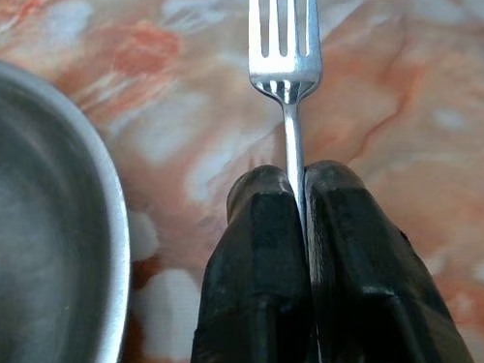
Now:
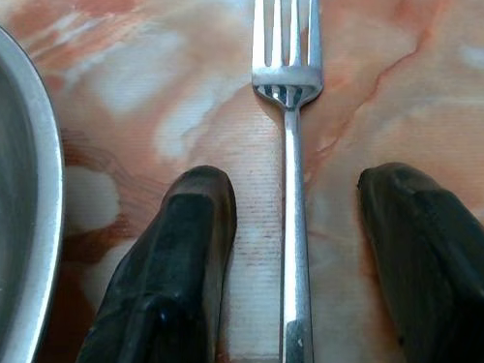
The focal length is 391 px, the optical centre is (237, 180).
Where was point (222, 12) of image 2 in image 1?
[237, 74]
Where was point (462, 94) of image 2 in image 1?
[434, 151]
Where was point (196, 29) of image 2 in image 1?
[216, 90]
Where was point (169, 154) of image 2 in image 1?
[197, 198]
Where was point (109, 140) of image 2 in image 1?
[147, 186]
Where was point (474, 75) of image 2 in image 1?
[444, 135]
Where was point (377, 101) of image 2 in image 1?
[364, 156]
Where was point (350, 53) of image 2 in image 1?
[344, 114]
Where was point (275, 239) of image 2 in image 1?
hidden
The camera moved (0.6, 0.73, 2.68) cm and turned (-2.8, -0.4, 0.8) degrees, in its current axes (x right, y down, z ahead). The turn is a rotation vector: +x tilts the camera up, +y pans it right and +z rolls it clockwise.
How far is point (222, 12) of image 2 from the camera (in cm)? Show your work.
Match in image 1: (237, 74)
Lens distortion: small
With the camera's turn undone = (237, 74) rotated by (2.8, 0.4, -0.8) degrees = (238, 53)
Disparity in y = 53 - 12 = 41 px
Pixels from centre = 53 - 180 = -127 px
Depth = (focal length * move down - pixels from centre * move ahead) / disparity = (391 * 0.73 - (-127) * 2.68) / 41 = (285.43 - (-340.36)) / 41 = 625.79 / 41 = 15.3 cm
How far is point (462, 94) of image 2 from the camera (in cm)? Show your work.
Match in image 1: (434, 151)
Lens distortion: small
With the camera's turn undone = (434, 151) rotated by (2.8, 0.4, -0.8) degrees = (438, 129)
Disparity in y = 129 - 94 = 35 px
Pixels from centre = 129 - 180 = -51 px
Depth = (focal length * move down - pixels from centre * move ahead) / disparity = (391 * 0.73 - (-51) * 2.68) / 35 = (285.43 - (-136.68)) / 35 = 422.11 / 35 = 12.1 cm
